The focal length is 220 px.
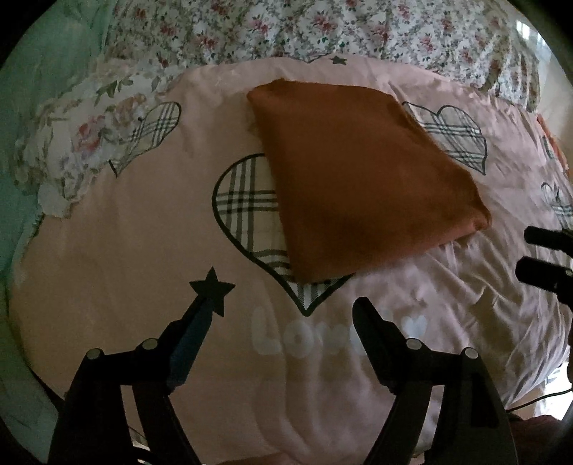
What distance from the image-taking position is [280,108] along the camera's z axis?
11.97 inches

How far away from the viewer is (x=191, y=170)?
0.29 metres

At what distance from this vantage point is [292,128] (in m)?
0.28

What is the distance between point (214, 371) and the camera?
16.9cm

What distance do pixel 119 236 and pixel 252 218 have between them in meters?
0.20

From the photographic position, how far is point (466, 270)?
0.19 m

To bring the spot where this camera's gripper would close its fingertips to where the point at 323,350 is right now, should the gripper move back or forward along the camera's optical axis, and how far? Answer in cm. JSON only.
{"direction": "forward", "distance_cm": 3.9}

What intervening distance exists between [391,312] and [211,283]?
17.5 centimetres

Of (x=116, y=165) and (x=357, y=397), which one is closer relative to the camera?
(x=357, y=397)

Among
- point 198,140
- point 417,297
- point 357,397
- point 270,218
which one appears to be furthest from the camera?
point 198,140

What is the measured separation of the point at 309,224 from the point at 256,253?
6.0 cm

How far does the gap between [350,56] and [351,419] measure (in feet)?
2.15

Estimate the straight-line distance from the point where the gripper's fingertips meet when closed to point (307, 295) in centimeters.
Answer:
6.9

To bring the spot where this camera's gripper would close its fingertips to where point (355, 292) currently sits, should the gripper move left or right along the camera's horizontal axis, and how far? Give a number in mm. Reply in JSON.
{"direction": "right", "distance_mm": 67}

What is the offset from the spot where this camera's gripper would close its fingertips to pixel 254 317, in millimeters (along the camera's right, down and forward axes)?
(-24, 34, 58)

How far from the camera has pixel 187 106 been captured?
352 millimetres

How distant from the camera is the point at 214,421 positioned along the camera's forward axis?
14.5 cm

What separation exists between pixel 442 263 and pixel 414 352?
0.608 ft

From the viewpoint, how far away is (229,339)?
0.595ft

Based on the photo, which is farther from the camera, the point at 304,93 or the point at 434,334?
the point at 304,93

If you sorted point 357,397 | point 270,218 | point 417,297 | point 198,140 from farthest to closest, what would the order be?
point 198,140 → point 270,218 → point 417,297 → point 357,397

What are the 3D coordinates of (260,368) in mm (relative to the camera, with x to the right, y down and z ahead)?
(-19, 111, 168)

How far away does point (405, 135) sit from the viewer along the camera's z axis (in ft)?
0.83

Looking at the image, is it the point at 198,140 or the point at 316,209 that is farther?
the point at 198,140

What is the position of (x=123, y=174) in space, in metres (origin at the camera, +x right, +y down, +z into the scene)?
(-0.280, -0.118, 0.305)

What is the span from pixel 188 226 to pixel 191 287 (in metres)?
0.07

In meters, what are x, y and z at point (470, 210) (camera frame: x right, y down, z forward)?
(0.220, -0.035, 0.186)
